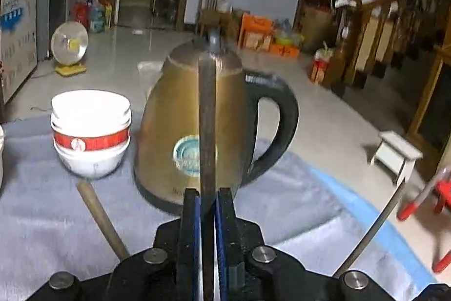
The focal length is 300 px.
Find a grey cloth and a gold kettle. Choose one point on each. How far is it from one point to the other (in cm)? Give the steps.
Grey cloth: at (28, 237), depth ~ 30.4 cm
Gold kettle: at (166, 169), depth ~ 36.3 cm
Offset in the image plane ~ 19.1 cm
Depth offset = 36.3 - 30.4 = 5.9 cm
Straight-line distance = sqrt(offset in the image plane**2 + depth offset**2) = sqrt(19.1**2 + 5.9**2) = 20.0 cm
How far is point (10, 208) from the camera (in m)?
0.335
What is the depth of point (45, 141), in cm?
48.5
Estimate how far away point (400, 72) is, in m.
2.687
